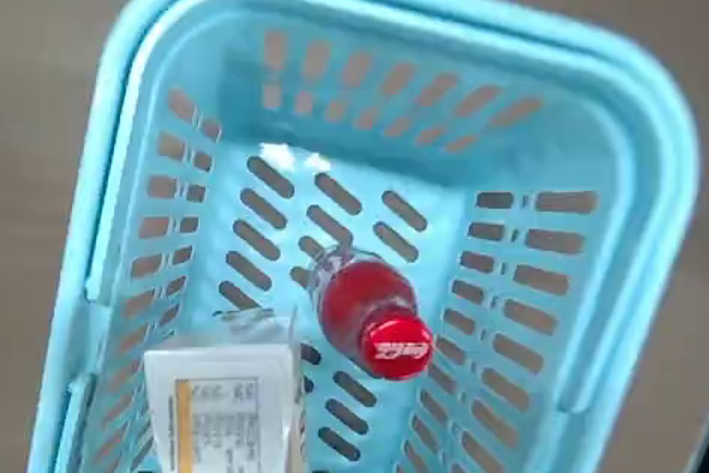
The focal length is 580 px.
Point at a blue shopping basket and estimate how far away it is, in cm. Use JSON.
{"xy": [296, 107], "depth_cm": 33.7}
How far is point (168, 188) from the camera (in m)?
0.281
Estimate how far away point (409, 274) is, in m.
0.404
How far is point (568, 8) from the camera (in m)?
0.373
